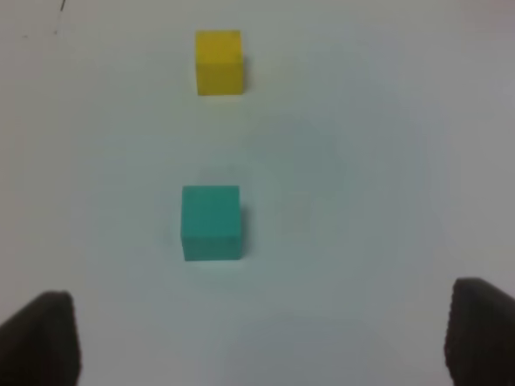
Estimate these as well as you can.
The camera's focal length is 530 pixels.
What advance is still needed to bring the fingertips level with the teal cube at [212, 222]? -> Approx. 22.0 centimeters
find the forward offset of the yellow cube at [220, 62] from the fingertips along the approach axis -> Approx. 34.9 centimeters
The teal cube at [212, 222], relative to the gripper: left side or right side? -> Left
